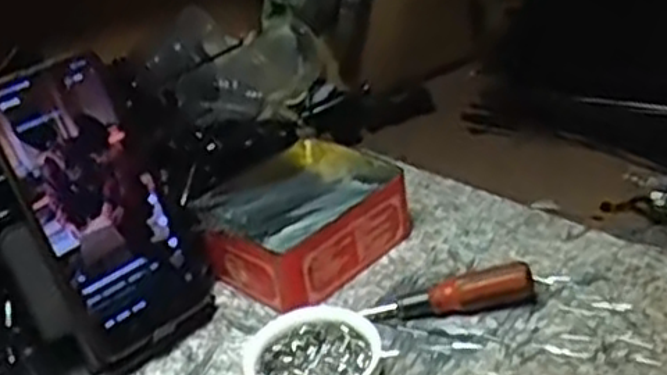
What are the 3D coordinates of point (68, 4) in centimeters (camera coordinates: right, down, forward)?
(-23.1, -16.0, 77.6)

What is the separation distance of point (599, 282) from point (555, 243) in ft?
0.163

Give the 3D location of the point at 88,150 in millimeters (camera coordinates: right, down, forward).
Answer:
(-141, -21, 513)

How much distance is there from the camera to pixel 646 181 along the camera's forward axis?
0.671 meters

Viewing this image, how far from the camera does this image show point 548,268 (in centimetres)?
55.5

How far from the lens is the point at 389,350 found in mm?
511

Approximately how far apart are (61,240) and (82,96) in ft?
0.277

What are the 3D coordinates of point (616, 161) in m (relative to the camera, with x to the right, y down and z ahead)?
(0.233, -0.021, 0.716)

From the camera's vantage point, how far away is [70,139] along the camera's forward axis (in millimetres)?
507

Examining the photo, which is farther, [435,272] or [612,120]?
[612,120]

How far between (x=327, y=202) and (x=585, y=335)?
0.654 ft

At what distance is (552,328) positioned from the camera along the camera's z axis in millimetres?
507

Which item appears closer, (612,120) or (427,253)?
(427,253)

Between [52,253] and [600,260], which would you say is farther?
[600,260]

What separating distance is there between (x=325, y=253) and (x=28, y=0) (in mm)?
393

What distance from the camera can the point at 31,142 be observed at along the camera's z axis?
1.620 feet

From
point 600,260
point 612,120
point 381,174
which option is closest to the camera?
point 600,260

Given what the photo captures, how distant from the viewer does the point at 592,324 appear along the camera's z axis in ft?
1.657

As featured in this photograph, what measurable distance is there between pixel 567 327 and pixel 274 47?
493 millimetres

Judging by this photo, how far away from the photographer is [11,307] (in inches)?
21.49

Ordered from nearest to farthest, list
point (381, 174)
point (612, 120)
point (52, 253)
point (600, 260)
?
point (52, 253) < point (600, 260) < point (381, 174) < point (612, 120)

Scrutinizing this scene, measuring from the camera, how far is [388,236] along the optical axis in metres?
0.584

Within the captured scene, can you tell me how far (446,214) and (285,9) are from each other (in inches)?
12.66
